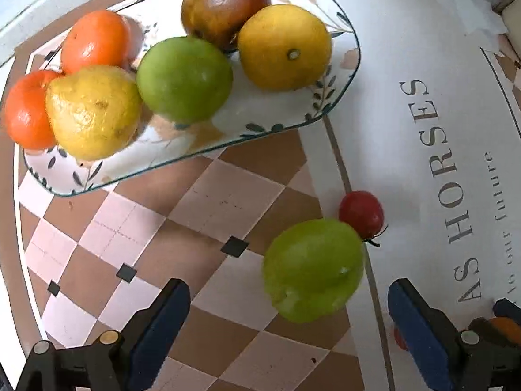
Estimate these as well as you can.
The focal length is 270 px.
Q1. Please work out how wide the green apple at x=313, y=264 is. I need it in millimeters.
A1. 54 millimeters

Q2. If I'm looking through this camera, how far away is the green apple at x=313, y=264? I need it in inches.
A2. 4.9 inches

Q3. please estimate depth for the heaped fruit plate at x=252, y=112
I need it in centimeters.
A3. 16.5 centimeters

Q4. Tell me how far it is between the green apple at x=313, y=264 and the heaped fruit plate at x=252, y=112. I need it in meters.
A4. 0.102 meters

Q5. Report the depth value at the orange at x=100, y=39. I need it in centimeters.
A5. 12.3 centimeters

